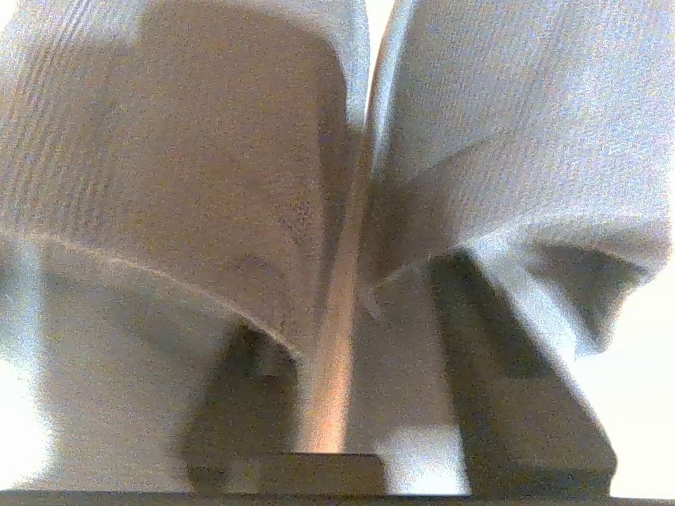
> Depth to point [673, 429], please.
about 16.3 centimeters
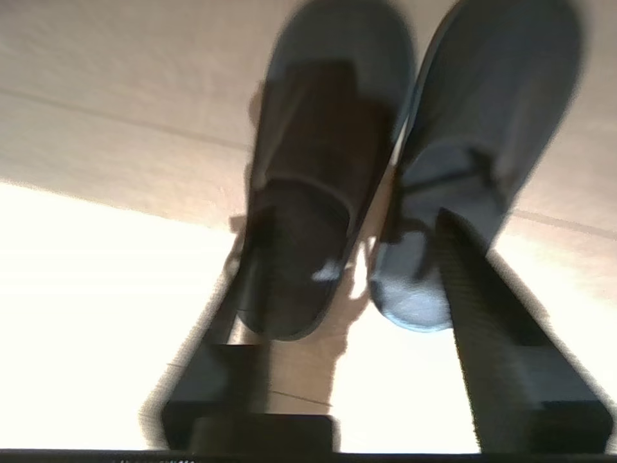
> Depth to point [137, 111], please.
about 33.0 centimeters
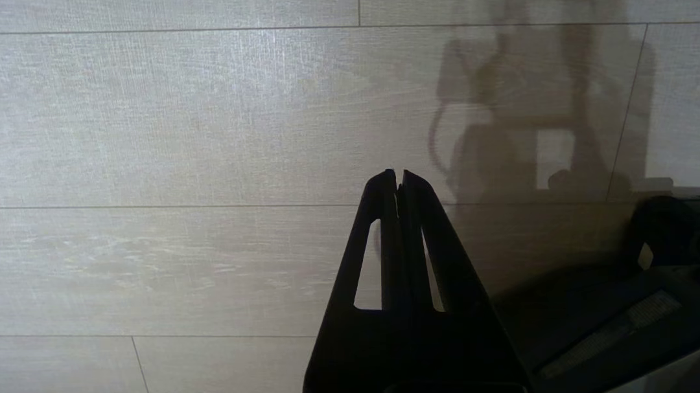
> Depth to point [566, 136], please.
about 45.6 centimeters
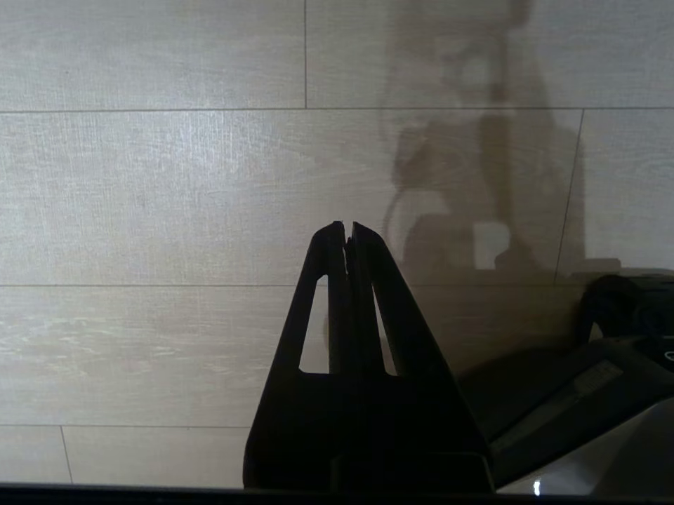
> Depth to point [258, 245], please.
about 51.1 centimeters
